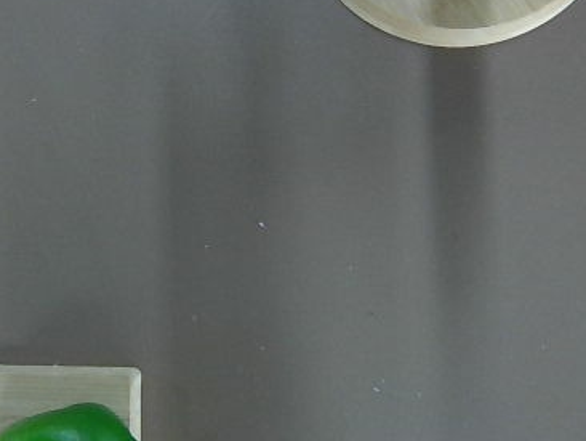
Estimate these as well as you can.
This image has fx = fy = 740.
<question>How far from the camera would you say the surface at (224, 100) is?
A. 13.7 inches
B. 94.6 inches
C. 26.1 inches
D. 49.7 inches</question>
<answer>A</answer>
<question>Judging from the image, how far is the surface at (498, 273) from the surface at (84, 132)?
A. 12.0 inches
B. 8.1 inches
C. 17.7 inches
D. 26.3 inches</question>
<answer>B</answer>
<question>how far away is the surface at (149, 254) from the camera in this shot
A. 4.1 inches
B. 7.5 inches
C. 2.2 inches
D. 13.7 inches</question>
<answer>D</answer>
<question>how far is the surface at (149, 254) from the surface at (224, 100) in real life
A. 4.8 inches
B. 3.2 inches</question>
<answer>B</answer>
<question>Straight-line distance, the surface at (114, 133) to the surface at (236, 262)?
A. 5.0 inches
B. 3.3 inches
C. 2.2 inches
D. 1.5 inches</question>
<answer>B</answer>
